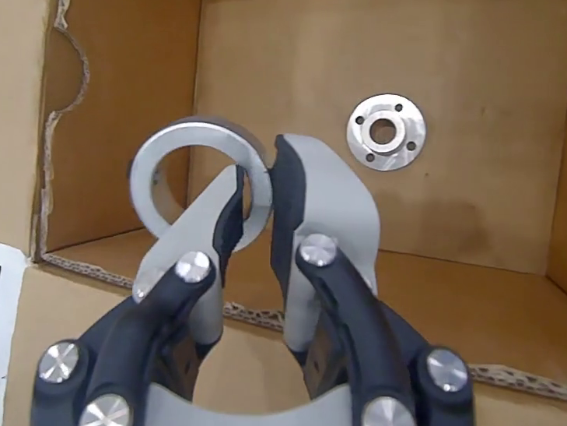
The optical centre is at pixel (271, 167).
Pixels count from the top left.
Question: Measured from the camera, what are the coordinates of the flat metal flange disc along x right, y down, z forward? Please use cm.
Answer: 9.5, -2.9, 28.1

